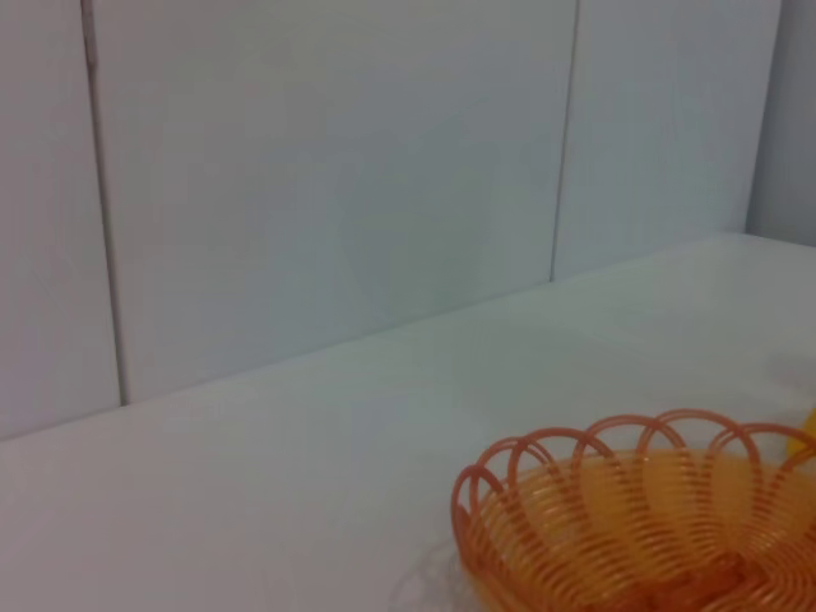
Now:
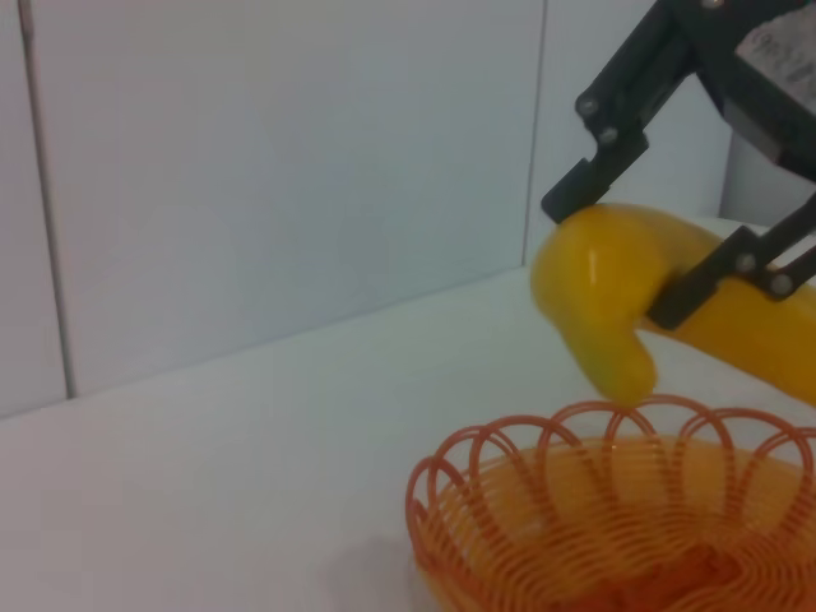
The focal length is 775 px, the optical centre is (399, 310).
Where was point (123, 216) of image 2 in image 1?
[176, 234]
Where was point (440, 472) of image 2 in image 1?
[481, 480]
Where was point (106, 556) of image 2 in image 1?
[166, 555]
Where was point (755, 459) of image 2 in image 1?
[782, 473]
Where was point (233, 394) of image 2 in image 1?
[277, 404]
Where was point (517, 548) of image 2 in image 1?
[553, 554]
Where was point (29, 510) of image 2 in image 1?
[92, 511]
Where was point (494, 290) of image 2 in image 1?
[523, 304]
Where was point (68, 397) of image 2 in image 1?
[122, 403]
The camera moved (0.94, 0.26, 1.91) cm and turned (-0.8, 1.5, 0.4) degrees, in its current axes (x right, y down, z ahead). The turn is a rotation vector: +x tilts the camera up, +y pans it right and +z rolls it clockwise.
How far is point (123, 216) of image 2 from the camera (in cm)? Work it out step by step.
Match in image 1: (176, 234)
Lens distortion: small
Without the rotation = (176, 234) rotated by (0.8, -1.5, -0.4) degrees = (153, 224)
Parallax in x = 153 − 123 = 30 px
Pixels from centre = 153 − 399 = -246 px
Depth = (focal length × move right − pixels from centre × move ahead) / parallax = (775 × 0.94 − (-246) × 1.91) / 30 = (728.5 − (-469.86)) / 30 = 1198.36 / 30 = 39.9 cm
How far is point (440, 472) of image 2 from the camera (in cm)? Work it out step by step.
Match in image 1: (481, 480)
Lens distortion: small
Without the rotation = (481, 480) rotated by (0.8, -1.5, -0.4) degrees = (461, 468)
Parallax in x = 461 − 440 = 21 px
Pixels from centre = 461 − 399 = 62 px
Depth = (focal length × move right − pixels from centre × move ahead) / parallax = (775 × 0.94 − 62 × 1.91) / 21 = (728.5 − 118.42) / 21 = 610.08 / 21 = 29.1 cm
